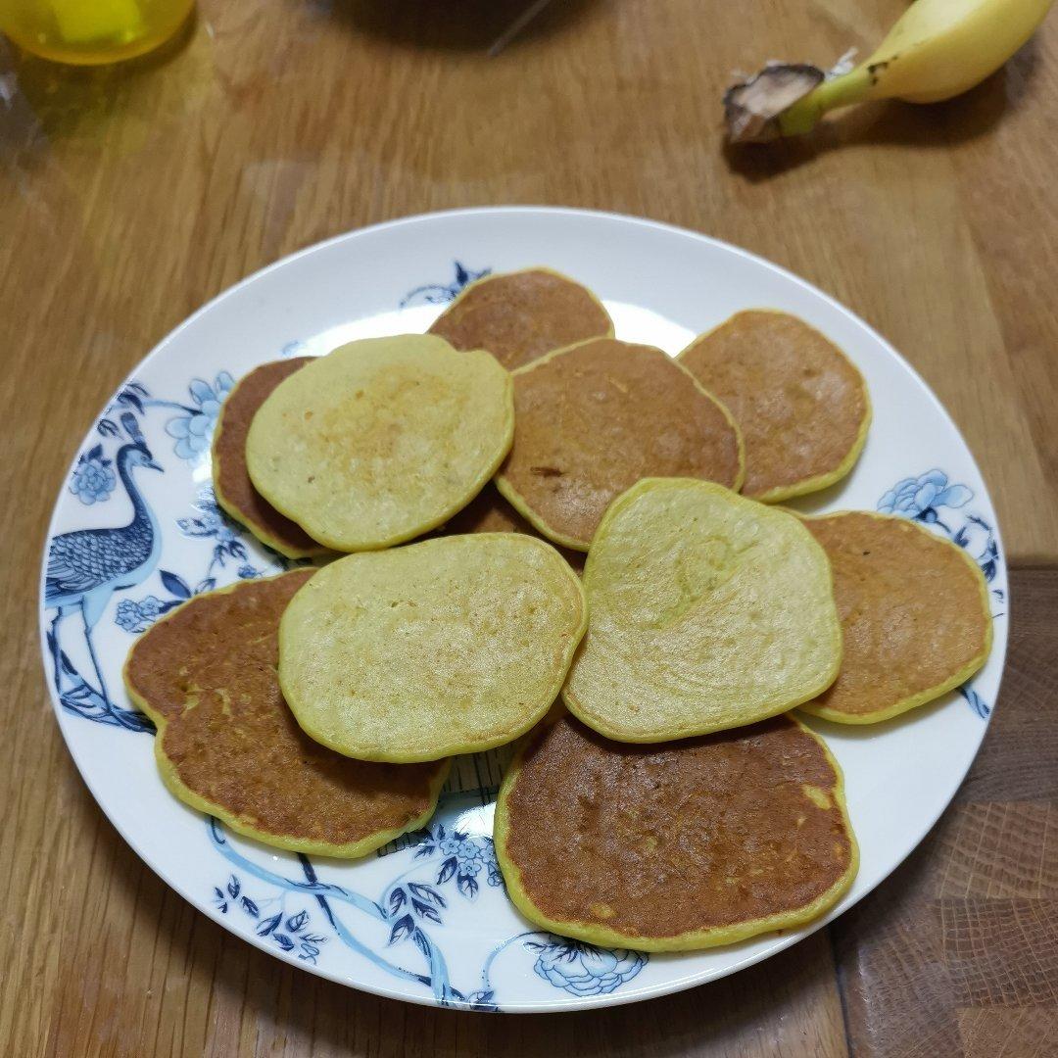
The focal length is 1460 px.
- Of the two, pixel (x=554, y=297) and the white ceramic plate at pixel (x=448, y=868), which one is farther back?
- Looks like pixel (x=554, y=297).
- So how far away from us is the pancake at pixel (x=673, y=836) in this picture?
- Close to 37.5 cm.
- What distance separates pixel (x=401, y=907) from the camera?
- 37.4 cm, roughly.
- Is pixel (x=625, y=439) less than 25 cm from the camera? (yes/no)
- No
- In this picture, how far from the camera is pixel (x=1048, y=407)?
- Somewhere near 47.9 cm.
